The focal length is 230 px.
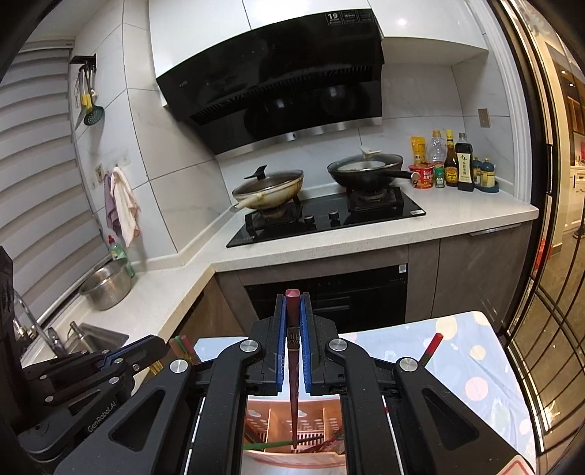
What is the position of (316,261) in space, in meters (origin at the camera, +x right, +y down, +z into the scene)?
(0.073, 0.049, 0.724)

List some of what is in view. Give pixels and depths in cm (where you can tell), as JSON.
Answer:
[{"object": "pink utensil holder", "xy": [277, 420], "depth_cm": 21.9}, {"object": "green chopstick", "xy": [270, 444]}]

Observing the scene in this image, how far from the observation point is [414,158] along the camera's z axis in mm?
994

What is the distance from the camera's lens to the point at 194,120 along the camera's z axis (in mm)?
865

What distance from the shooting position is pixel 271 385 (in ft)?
0.205

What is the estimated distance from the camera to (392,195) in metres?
0.868

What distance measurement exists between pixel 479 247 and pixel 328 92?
2.886 feet

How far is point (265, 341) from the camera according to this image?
0.272 ft

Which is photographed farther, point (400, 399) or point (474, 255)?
point (474, 255)

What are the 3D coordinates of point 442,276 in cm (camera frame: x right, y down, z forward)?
(53.5, 11.0, 68.9)

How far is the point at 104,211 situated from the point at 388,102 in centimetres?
148.3

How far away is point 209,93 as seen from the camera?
28.31 inches

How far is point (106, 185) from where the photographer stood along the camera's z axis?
2.185ft

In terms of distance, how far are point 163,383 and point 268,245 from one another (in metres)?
0.734

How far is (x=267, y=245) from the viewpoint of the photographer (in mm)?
786

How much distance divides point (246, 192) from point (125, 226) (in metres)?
0.514

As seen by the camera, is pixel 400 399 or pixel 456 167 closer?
pixel 400 399
